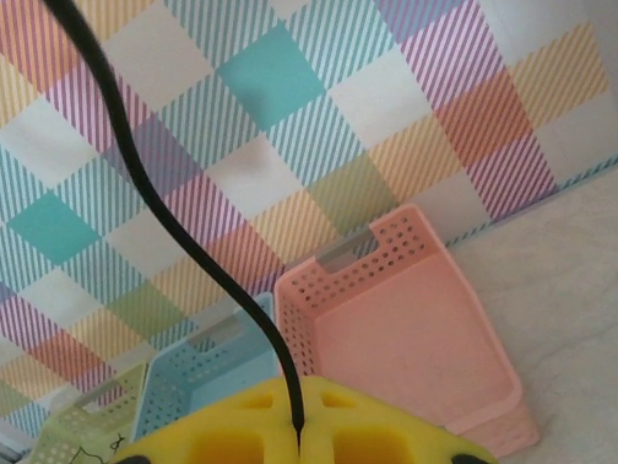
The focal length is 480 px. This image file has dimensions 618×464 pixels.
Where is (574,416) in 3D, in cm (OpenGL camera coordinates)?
(21.8, -15.1, -40.4)

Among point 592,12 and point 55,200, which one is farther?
point 55,200

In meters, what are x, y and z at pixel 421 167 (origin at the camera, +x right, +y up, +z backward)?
(0.136, 0.078, -0.588)

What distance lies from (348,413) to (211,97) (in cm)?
49.9

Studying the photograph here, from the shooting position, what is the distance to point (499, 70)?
0.527 metres

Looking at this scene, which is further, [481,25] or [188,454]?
[481,25]

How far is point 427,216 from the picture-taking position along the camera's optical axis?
2.059 feet

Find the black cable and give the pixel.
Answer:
(151,197)

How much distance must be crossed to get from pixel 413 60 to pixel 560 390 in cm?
35.0

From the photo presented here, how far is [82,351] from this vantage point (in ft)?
2.448

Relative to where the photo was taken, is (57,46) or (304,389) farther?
(57,46)

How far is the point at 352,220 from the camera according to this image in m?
0.627

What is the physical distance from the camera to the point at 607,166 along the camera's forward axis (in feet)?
1.952

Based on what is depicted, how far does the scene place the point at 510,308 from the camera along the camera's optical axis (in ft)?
1.672

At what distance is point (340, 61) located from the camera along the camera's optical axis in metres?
0.513

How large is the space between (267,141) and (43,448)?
21.69 inches

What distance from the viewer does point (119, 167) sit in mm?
571

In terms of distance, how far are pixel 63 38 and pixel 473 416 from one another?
1.709 ft
